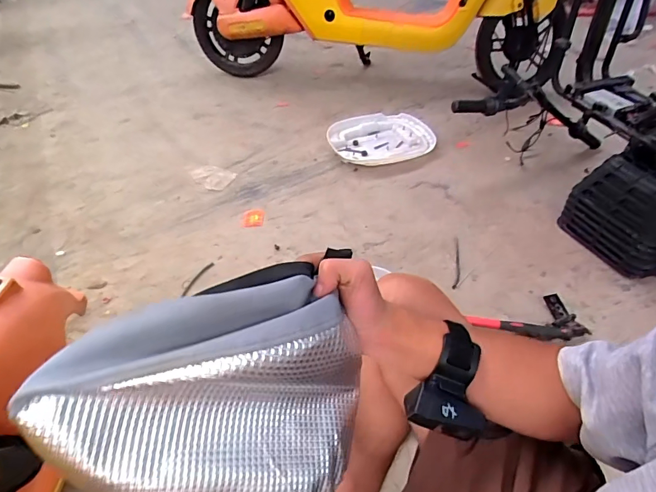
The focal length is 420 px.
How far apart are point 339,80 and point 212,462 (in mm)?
1816

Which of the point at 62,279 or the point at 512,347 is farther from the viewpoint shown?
the point at 62,279

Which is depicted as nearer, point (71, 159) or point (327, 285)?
point (327, 285)

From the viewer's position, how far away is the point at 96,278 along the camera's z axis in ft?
3.432

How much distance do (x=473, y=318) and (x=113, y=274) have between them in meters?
0.862

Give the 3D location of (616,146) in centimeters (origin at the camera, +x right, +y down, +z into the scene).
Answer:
(96.3, -33.3, 140.9)

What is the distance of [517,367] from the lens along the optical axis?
39.6 centimetres

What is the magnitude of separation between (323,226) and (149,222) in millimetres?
493

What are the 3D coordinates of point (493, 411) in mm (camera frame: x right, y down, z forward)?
(155, 155, 393)

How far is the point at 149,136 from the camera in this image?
1.530 m

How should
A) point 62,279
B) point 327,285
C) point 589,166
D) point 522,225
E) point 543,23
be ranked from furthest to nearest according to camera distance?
point 543,23
point 589,166
point 522,225
point 62,279
point 327,285

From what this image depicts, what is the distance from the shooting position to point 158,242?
114.3 centimetres

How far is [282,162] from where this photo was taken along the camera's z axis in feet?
4.661

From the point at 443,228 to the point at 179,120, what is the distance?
3.539 ft

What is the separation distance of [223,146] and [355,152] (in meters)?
0.452

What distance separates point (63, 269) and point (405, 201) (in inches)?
37.48

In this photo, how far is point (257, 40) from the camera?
5.856ft

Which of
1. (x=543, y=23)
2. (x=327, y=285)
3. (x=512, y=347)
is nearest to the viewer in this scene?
(x=327, y=285)

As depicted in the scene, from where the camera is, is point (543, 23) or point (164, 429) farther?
point (543, 23)

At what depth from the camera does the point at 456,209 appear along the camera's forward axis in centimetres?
125.8

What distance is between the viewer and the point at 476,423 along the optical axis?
380 millimetres

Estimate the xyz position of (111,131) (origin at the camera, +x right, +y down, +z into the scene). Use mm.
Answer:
(-792, -420, 1545)

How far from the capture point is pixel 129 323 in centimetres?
32.5
